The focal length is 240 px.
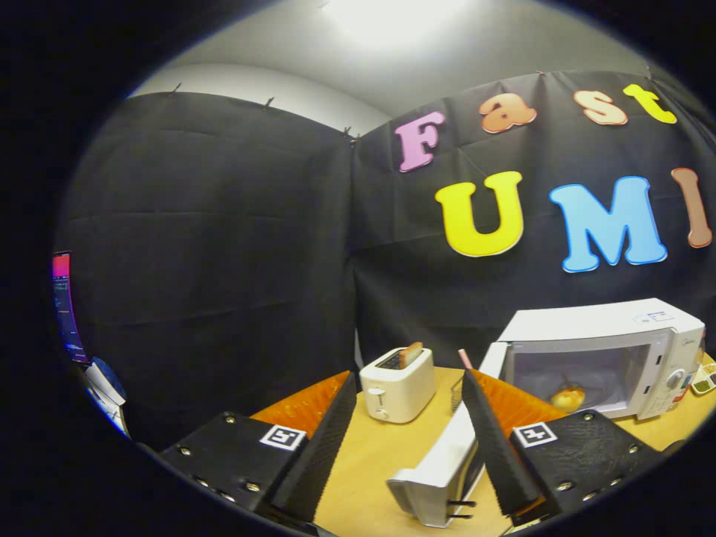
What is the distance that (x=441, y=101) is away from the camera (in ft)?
2.695

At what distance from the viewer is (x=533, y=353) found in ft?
0.957

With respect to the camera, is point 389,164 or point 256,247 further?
point 389,164

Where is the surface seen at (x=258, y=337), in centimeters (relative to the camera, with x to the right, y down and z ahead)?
(-34.7, 25.6, 75.0)

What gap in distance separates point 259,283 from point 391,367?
540 millimetres

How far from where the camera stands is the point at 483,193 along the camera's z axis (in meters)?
0.701

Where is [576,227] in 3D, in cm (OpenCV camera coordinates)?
(60.1, -14.6, 47.7)

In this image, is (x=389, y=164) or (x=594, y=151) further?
(x=389, y=164)

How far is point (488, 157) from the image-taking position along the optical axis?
685 mm

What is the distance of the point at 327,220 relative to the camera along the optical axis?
1.004 meters

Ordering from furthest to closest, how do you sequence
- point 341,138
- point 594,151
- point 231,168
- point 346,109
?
point 346,109
point 341,138
point 231,168
point 594,151

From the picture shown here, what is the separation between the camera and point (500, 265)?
65.8 centimetres

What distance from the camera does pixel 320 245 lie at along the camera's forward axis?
96.9cm

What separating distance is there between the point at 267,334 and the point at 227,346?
0.514 feet

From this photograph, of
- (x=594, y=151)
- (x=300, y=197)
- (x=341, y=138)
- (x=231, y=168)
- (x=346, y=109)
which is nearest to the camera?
(x=594, y=151)

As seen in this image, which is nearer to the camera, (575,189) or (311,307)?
(575,189)

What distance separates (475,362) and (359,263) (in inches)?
25.45

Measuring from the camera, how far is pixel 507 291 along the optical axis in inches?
25.14

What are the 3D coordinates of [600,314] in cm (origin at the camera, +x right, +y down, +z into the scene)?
(47.1, 10.2, 29.5)

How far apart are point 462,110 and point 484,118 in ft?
0.400

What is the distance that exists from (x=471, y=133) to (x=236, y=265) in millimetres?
1000

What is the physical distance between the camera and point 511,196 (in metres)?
0.629

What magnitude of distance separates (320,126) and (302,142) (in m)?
0.182
